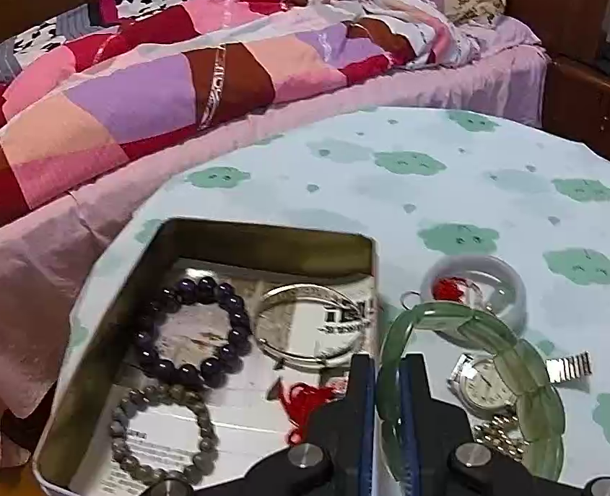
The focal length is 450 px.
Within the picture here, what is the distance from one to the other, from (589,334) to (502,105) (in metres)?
1.191

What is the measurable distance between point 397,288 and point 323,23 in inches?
41.30

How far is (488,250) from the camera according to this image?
33.4 cm

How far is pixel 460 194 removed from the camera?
0.392m

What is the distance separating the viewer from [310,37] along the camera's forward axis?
1044mm

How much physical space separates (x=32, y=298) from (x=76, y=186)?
0.213 m

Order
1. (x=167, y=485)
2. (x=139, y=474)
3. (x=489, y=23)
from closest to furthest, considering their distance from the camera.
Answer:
(x=167, y=485), (x=139, y=474), (x=489, y=23)

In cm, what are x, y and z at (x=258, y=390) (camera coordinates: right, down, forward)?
(-2.8, 8.0, 24.4)

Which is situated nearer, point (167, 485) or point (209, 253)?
point (167, 485)

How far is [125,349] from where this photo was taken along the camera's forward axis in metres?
0.255

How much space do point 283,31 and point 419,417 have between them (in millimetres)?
1146

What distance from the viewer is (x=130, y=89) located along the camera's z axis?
78.2cm

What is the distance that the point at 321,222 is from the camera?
0.373 metres

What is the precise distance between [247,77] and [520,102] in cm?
93.3

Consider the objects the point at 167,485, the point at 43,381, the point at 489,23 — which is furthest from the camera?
the point at 489,23

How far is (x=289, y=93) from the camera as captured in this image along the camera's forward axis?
94.0cm

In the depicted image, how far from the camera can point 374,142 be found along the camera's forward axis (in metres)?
0.466

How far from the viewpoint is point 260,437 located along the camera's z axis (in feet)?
0.718

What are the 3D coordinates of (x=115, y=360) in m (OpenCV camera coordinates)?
(-0.115, 0.066, 0.244)

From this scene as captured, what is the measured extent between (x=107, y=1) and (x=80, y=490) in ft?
7.014

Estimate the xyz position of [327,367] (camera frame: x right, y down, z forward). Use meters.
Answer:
(0.012, 0.071, 0.256)

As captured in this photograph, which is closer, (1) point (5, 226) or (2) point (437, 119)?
(2) point (437, 119)

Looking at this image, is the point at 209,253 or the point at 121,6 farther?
the point at 121,6
